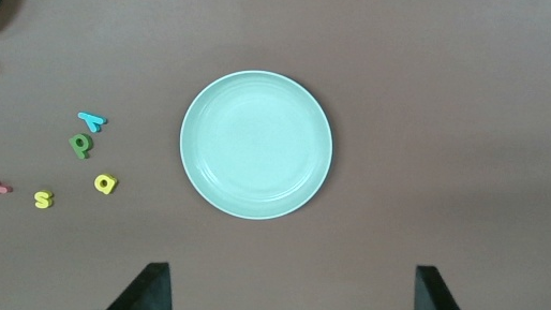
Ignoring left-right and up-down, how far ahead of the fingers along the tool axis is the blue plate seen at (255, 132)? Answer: Around 401 mm to go.
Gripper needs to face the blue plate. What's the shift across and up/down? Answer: The offset is 78 mm to the left and 2 mm up.
